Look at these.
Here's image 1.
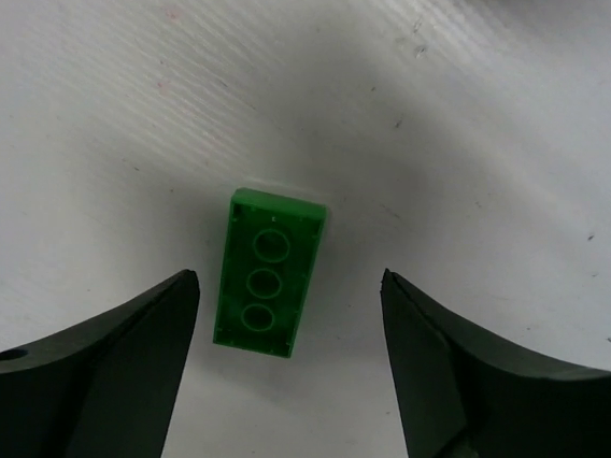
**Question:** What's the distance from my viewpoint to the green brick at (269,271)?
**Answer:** about 15.0 centimeters

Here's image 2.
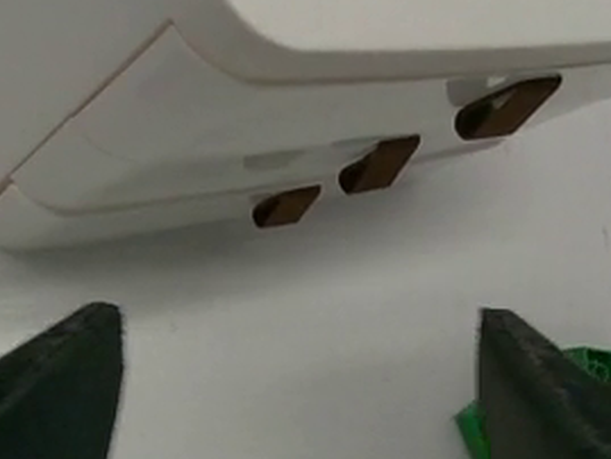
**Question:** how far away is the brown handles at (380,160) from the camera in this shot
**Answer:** about 36.3 centimeters

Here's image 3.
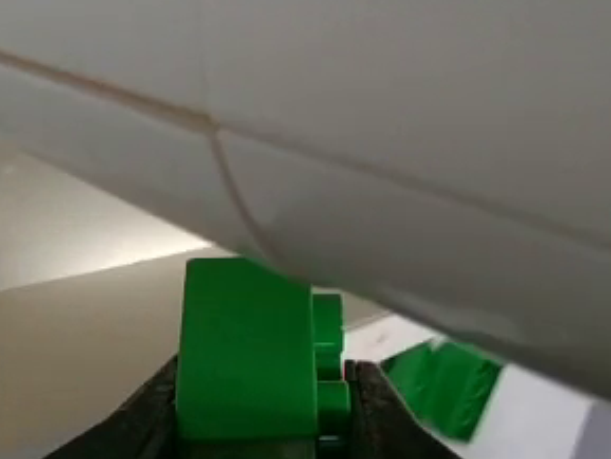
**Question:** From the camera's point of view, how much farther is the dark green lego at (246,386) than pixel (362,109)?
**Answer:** about 5.0 centimeters

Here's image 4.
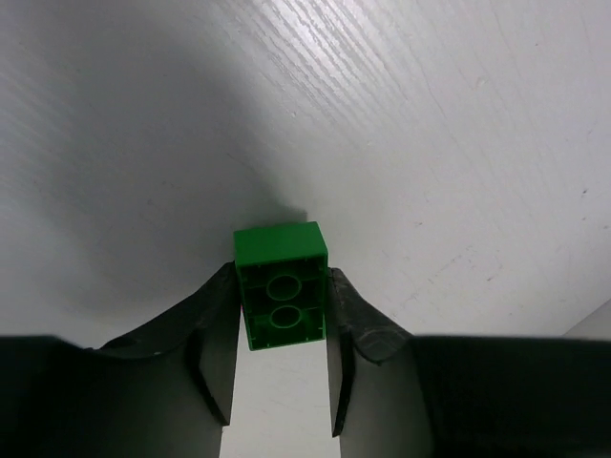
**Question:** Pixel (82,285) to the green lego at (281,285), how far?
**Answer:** about 7.7 centimeters

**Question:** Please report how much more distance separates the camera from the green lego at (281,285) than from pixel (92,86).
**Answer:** about 2.9 centimeters

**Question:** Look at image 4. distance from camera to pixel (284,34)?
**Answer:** about 11.0 centimeters

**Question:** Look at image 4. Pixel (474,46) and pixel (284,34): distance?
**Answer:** about 6.5 centimeters

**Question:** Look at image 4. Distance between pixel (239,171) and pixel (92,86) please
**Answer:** about 5.1 centimeters

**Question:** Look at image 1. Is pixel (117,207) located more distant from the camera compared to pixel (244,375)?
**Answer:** no

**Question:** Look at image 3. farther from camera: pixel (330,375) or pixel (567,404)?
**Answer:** pixel (567,404)

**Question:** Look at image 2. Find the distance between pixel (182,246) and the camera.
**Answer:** about 44.9 centimeters

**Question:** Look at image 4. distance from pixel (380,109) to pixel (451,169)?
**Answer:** about 4.4 centimeters

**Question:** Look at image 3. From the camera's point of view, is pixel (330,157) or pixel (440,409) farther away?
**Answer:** pixel (440,409)

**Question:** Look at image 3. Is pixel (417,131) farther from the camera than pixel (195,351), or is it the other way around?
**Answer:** pixel (195,351)

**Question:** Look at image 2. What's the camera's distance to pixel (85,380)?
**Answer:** about 12.8 centimeters

